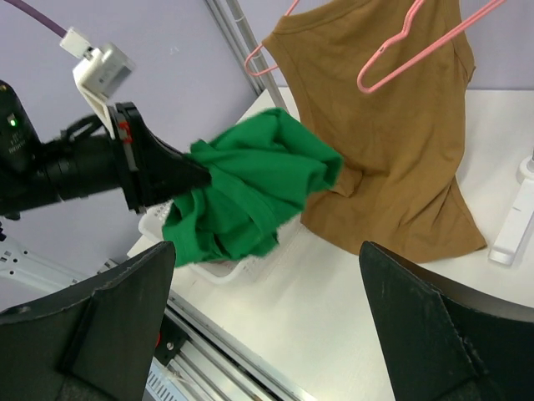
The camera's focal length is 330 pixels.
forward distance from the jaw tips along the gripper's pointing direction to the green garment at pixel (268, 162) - 8in
